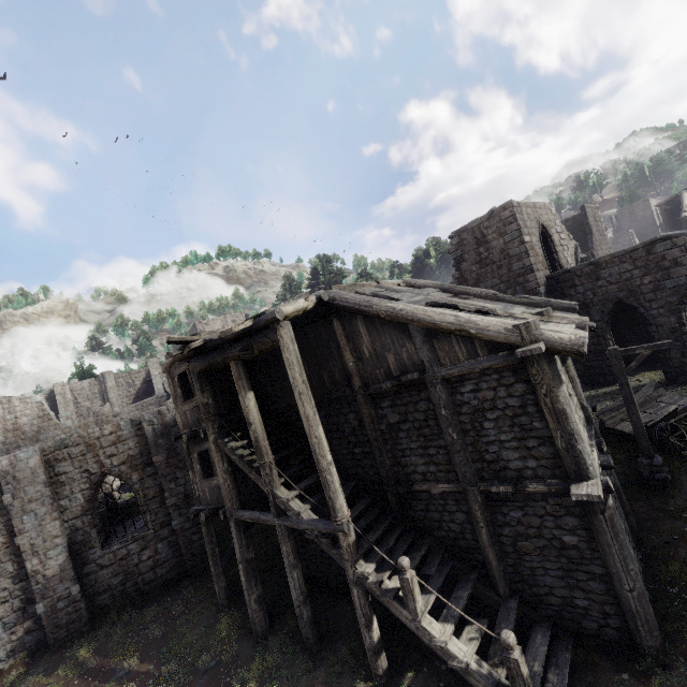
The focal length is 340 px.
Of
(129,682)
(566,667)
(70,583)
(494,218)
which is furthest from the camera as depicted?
(494,218)

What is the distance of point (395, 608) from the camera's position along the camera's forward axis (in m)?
7.71

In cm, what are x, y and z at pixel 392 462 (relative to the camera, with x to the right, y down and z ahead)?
(141, 342, 989)

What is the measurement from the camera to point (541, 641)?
745 centimetres

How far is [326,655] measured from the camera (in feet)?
30.7

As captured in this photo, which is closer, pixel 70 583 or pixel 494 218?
pixel 70 583

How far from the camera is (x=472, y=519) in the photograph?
852 cm

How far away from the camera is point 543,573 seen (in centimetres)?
783

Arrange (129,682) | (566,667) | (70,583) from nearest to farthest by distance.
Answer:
(566,667), (129,682), (70,583)

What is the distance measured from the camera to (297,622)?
1078 cm

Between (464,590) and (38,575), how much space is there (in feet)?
51.6

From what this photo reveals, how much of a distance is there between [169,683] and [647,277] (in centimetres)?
2444

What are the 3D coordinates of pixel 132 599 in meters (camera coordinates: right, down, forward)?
(-8.91, 10.81, 14.51)

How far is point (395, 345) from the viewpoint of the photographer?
933 cm

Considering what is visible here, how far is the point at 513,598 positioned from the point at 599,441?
4309 mm

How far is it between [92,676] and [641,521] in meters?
18.0

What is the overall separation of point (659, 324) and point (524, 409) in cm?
1407

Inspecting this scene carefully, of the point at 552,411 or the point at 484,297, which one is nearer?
the point at 552,411

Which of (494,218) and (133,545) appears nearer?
(133,545)

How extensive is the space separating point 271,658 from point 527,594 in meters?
7.30

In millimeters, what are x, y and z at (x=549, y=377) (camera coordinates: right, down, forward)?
(4245, 698, 7094)

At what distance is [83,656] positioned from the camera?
1235 cm

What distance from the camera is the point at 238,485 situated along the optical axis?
11492mm
